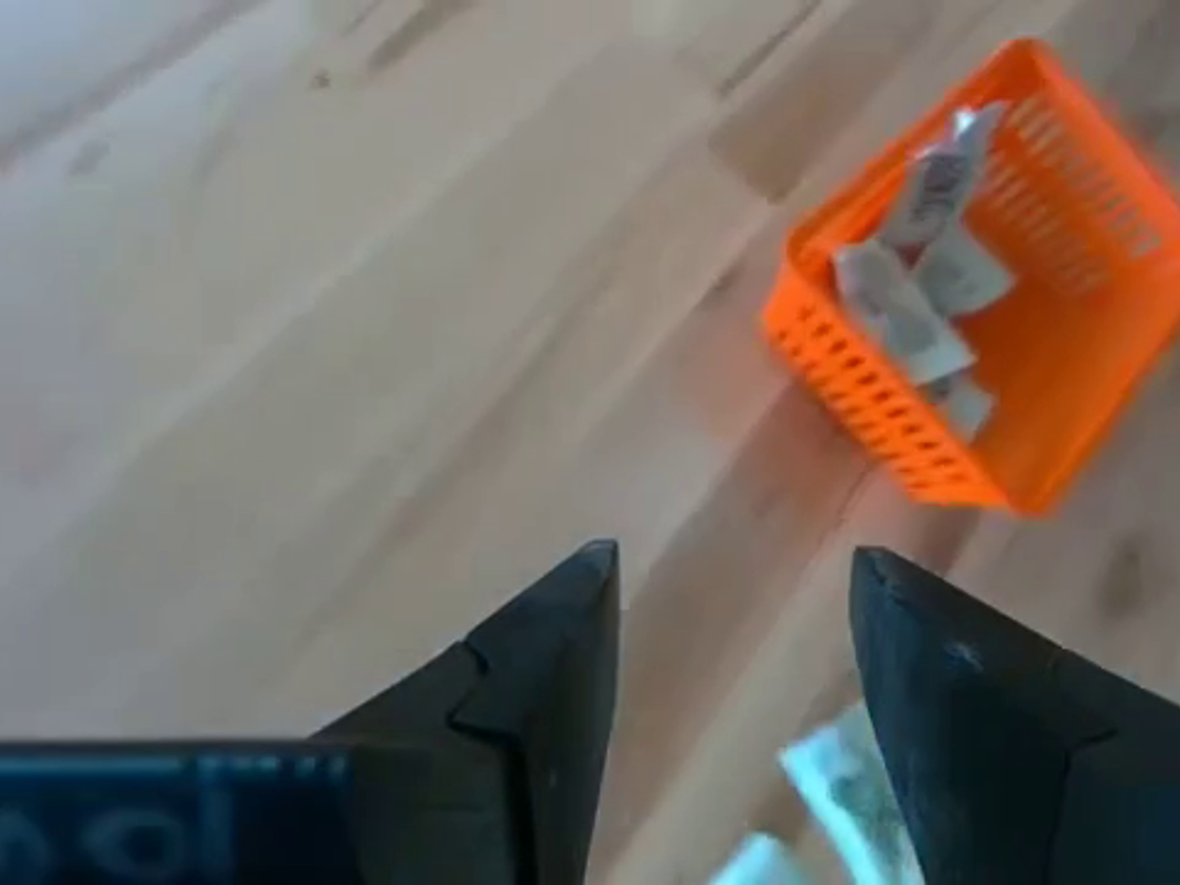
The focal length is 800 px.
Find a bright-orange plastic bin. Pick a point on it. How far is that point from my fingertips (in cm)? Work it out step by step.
Where the fingertips would meet: pixel (748, 591), depth ≈ 11.0 cm
Bright-orange plastic bin: pixel (1102, 244), depth ≈ 31.6 cm
Forward = object depth - fingertip depth = 31.6 - 11.0 = 20.6 cm
Right of the fingertips ≈ 16.1 cm
Down from the fingertips ≈ -10.2 cm
Straight-line distance = √(forward² + right² + down²) = √(20.6² + 16.1² + (-10.2)²) = 28.1 cm
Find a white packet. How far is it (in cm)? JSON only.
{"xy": [910, 330], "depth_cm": 28.7}
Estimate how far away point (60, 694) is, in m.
0.202
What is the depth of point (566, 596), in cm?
8.8
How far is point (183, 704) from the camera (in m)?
0.210
